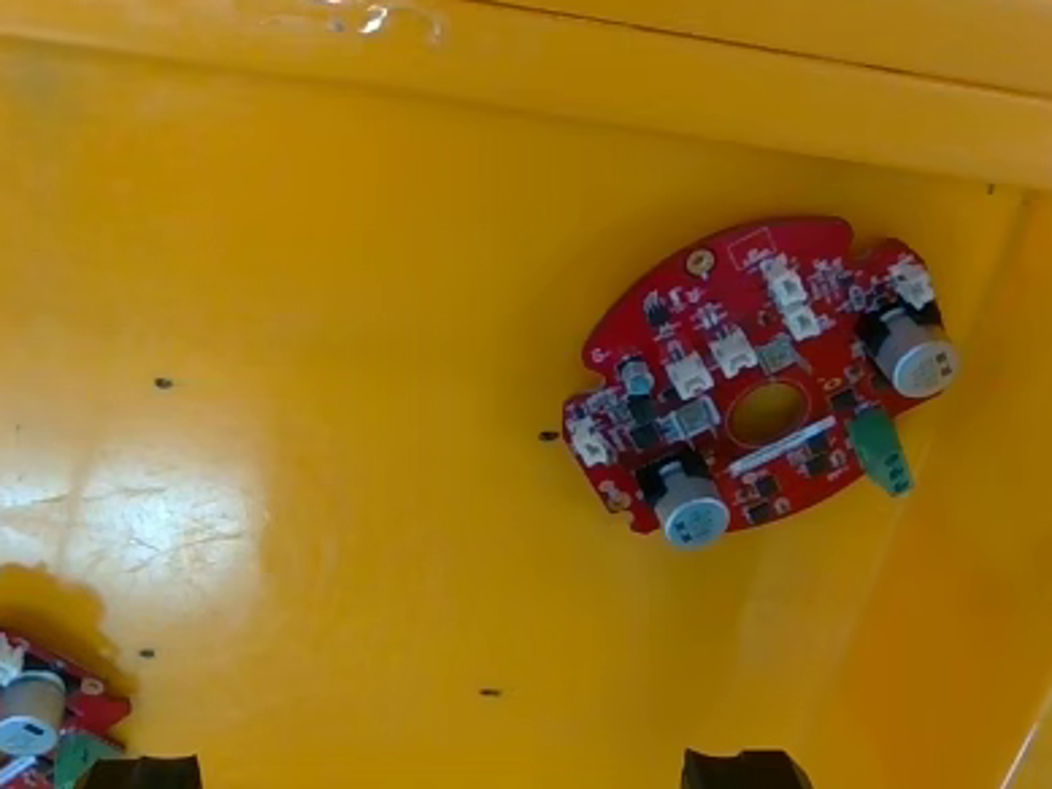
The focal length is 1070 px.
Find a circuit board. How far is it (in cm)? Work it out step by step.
Pixel: (772, 371)
Edges: (565, 425), (942, 327)
Size in the image = √((942 - 565)² + (425 - 327)²) = 390 px
Real size ≈ 8.7 cm
Depth = focal length · real size / size in the image = 1070 · 8.7 / 390 = 23.9 cm
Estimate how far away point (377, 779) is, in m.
0.313
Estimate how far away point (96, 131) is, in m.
0.228
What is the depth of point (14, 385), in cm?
25.2
